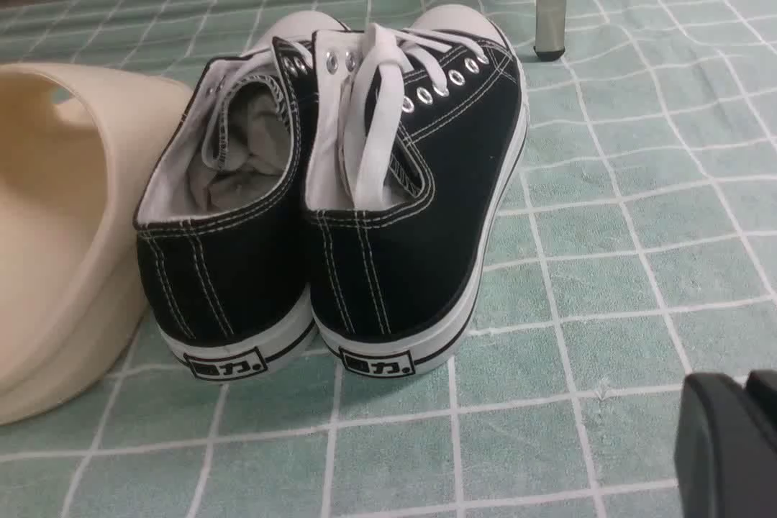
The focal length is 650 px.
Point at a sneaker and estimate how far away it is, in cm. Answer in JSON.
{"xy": [221, 245], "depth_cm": 23.7}
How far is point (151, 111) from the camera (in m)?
0.35
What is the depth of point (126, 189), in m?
0.31
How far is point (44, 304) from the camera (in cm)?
30.7
